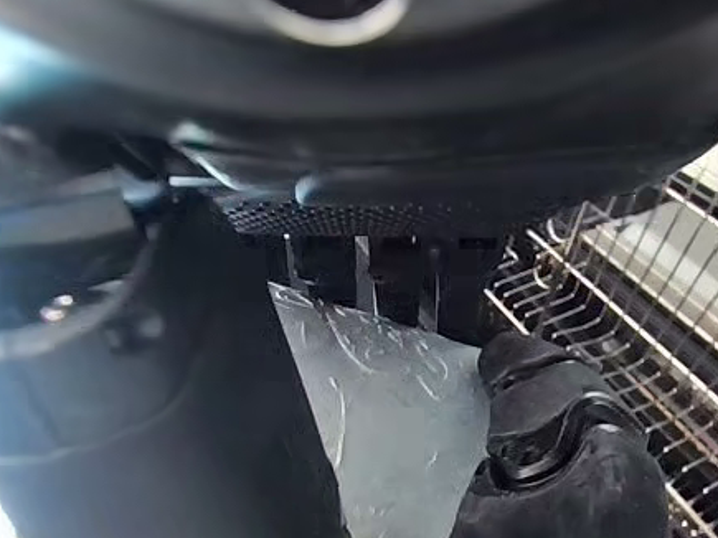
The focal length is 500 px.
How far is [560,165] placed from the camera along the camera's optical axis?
0.196 ft

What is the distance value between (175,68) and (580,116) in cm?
3.9

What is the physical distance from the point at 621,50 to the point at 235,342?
0.051m

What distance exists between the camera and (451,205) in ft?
0.230

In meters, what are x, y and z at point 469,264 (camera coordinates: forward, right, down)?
(0.118, 0.026, -0.001)

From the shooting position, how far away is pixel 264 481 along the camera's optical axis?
6.3 centimetres

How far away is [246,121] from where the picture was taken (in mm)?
50

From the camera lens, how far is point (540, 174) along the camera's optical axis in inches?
2.40

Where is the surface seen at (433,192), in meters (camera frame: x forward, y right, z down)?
(0.064, 0.009, -0.010)

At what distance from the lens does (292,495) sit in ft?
0.217

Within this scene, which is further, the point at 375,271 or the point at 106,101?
the point at 375,271

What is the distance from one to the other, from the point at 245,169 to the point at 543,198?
3.9 cm

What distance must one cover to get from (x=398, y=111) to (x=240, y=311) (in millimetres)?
30

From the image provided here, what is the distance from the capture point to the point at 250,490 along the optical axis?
0.061 meters

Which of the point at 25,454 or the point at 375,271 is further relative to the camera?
the point at 375,271

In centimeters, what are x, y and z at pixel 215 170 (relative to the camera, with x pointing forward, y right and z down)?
(5.8, -1.6, -1.1)

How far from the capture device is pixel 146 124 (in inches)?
1.98

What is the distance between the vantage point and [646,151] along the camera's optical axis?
57mm

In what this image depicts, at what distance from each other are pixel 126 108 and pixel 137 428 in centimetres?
3.2

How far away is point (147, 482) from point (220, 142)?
3.8cm

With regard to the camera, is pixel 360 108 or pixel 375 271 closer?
pixel 360 108
